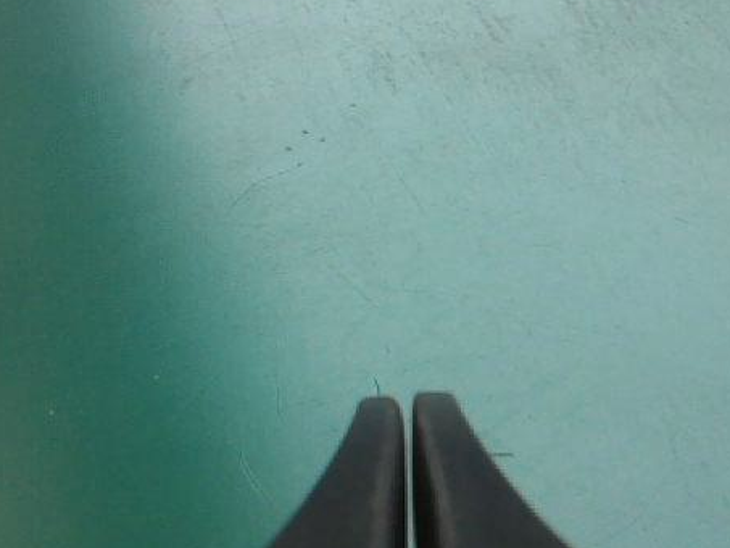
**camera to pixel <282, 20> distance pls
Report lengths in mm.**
448

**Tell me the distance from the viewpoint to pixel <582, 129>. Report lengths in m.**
0.375

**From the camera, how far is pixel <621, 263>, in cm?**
32.4

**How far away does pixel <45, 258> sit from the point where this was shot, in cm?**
35.0

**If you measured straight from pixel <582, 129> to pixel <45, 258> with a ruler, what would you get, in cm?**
24.9

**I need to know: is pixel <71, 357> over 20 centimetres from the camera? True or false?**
true

